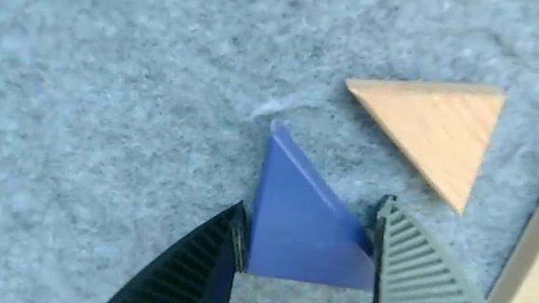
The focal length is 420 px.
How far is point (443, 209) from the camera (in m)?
0.12
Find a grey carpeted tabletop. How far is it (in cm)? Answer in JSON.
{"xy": [111, 71], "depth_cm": 9.9}
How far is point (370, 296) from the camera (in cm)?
13.5
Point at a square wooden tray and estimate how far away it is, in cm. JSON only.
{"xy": [529, 256], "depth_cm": 11.9}
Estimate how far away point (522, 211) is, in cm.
11.5
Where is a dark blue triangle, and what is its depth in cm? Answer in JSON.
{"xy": [301, 232], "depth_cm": 11.4}
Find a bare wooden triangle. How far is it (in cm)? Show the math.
Position in the image: (431, 130)
Edges: (399, 150), (475, 85)
Span in the image = sqrt((475 - 399)^2 + (150 - 85)^2) = 100 px
True span: about 2.2 cm
Depth = focal length * true span / span in the image = 420 * 2.2 / 100 = 9.2 cm
